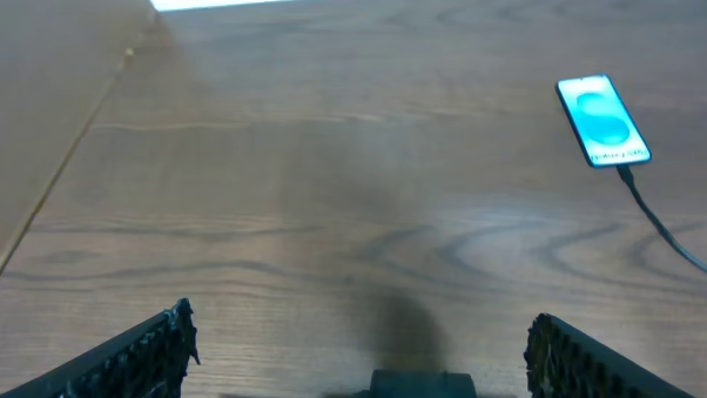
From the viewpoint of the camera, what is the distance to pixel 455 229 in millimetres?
465

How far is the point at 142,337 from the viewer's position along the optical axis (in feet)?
0.258

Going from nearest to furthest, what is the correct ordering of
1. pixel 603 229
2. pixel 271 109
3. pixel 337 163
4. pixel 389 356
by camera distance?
pixel 389 356
pixel 603 229
pixel 337 163
pixel 271 109

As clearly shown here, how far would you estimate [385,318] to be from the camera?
0.422 meters

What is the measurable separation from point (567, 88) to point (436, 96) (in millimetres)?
190

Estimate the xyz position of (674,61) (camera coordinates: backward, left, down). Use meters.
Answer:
(-0.556, -0.482, -0.206)

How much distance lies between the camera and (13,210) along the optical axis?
543mm

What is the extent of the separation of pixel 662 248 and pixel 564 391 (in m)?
0.453

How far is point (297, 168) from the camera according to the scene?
548 mm

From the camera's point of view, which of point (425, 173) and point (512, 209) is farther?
point (425, 173)

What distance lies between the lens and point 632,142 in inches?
19.15

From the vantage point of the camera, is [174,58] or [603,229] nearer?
[603,229]

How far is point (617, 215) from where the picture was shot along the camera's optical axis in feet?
1.458

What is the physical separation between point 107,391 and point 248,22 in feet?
2.642

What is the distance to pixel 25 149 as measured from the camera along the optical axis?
0.557m

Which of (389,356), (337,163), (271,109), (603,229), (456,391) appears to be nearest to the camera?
(456,391)

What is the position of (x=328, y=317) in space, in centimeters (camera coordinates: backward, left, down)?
(-43.2, 2.8, 13.4)

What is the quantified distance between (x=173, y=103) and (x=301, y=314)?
1.460ft

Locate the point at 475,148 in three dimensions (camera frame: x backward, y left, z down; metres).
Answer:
(-0.524, -0.168, -0.070)

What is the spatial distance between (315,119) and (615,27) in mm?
516

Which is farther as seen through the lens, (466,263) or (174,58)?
(174,58)

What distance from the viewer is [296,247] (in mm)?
483

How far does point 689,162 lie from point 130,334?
2.012 feet
